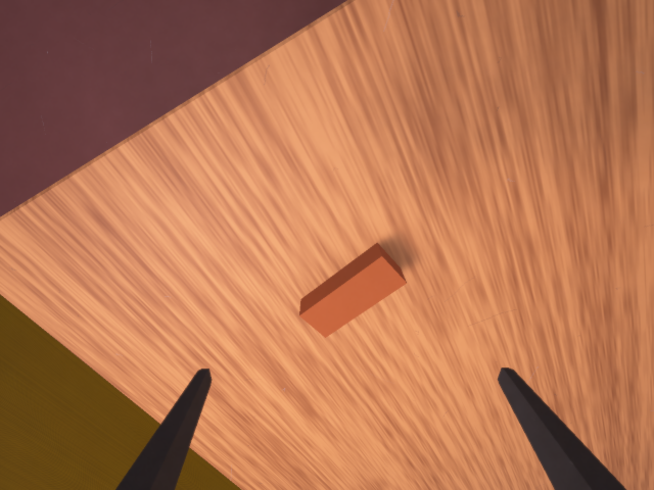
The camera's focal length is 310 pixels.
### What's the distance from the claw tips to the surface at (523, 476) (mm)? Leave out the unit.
392

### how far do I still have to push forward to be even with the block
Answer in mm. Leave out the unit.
97

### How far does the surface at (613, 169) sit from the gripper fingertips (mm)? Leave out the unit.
208

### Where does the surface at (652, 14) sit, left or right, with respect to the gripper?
right

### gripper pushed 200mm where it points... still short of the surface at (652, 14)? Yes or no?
No

